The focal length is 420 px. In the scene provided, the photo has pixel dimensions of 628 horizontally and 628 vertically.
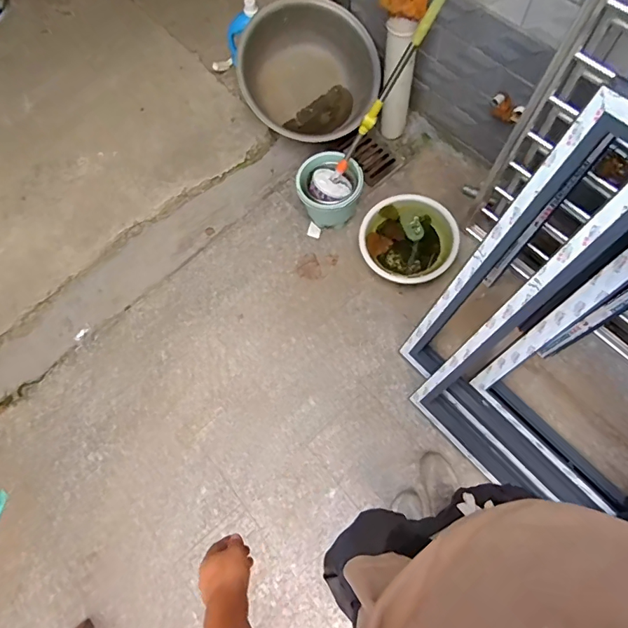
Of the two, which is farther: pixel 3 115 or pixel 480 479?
pixel 3 115

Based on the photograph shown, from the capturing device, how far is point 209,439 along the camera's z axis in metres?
1.513

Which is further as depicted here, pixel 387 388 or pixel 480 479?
pixel 387 388

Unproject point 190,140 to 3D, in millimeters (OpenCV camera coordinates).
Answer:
(-525, -736, 1801)

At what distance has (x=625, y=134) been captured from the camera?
76.8 centimetres

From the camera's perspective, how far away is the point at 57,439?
1.565 m

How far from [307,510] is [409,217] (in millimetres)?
1129

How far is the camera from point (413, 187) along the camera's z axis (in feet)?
5.952

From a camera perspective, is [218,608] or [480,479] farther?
[480,479]

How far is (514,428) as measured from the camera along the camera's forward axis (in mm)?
1403

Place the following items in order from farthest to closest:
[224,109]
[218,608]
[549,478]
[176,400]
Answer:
[224,109]
[176,400]
[549,478]
[218,608]

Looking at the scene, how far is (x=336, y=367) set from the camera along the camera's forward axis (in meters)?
1.551

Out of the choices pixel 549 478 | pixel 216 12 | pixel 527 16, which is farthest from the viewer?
pixel 216 12

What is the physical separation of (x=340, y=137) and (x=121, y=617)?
1.915 metres

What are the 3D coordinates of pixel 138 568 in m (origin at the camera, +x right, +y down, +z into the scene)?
(-0.577, 0.834, 1.394)

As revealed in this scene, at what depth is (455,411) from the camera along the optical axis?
1.438 m

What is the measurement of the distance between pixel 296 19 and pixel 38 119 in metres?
1.295

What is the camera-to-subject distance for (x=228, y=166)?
5.929 feet

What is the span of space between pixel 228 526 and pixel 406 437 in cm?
66.9

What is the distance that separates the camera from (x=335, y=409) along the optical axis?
1.515 m

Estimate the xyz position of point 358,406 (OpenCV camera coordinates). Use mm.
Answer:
(159, 329, 1513)

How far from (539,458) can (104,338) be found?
161.9 cm

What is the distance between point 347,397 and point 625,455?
3.033 ft
